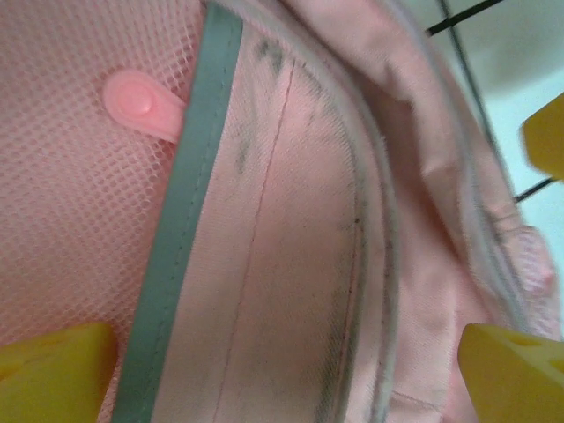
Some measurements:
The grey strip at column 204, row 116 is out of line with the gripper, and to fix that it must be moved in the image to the right.
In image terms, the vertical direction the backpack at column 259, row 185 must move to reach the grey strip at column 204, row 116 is up.
